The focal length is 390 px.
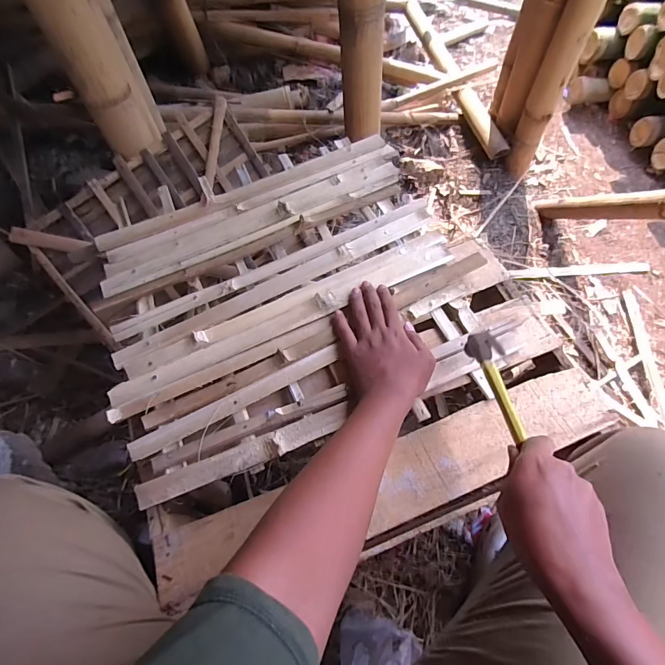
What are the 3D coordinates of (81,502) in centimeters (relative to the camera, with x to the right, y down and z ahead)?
(-26.1, 17.7, 40.6)

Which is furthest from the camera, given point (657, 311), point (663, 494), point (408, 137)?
point (408, 137)

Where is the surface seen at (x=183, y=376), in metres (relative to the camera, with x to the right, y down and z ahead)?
(-0.193, 0.057, 0.504)

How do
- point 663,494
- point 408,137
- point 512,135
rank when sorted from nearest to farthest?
point 663,494 → point 512,135 → point 408,137

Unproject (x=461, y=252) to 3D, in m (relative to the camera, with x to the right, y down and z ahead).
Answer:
(0.208, -0.128, 0.626)

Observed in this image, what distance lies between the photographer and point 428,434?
50.5 centimetres

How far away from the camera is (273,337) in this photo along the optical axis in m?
0.531

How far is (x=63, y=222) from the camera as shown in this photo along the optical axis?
0.803 metres

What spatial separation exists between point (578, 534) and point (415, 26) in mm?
1688

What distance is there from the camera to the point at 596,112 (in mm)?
1385

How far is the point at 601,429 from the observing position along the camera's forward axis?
0.493 m

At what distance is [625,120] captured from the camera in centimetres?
133.6

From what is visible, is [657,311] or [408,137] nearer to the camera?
[657,311]

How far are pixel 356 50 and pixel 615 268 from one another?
0.858 m

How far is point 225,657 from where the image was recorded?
0.212 metres

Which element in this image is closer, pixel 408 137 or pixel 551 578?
pixel 551 578

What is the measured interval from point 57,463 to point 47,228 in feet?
1.591

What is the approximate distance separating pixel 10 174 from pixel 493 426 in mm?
1388

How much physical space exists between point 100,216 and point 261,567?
819 mm

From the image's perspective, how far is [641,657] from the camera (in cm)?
25.5

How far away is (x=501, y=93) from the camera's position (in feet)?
3.719

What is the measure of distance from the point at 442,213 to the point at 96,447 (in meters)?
1.046

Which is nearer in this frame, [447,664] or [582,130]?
[447,664]
